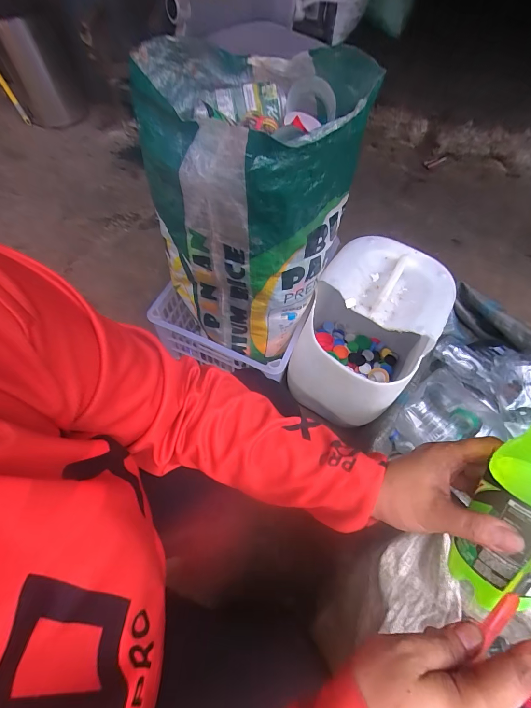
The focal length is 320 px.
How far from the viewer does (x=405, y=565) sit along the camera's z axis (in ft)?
1.51

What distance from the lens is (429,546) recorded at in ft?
1.49

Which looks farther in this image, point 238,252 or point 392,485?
point 238,252

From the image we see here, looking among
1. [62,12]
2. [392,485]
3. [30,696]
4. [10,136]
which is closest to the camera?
[30,696]

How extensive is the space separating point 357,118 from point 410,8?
5.200 ft

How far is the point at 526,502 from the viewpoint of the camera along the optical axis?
0.644 feet

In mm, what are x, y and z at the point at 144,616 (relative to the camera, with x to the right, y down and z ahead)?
(-93, 203, 248)

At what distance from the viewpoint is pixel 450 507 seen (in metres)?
0.22

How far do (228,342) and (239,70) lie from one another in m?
0.42

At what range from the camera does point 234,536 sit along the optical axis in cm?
89.8

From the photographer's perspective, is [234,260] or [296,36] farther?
[296,36]

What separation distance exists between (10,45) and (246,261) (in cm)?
113.5

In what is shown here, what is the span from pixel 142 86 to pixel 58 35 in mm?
926

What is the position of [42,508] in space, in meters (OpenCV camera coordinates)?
(-0.120, 0.083, 0.174)

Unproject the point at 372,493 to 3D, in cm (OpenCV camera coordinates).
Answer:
(8.6, 11.1, 25.8)

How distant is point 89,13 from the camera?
77.7 cm

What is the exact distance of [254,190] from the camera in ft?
1.12

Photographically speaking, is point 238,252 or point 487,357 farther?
point 487,357

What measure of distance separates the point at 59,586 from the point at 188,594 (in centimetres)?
78.4

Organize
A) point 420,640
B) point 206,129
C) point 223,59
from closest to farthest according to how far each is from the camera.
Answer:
1. point 420,640
2. point 206,129
3. point 223,59

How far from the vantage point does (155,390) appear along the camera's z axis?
271 mm

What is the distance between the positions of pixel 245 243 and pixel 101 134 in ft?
3.83

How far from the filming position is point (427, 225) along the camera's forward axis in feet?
3.73
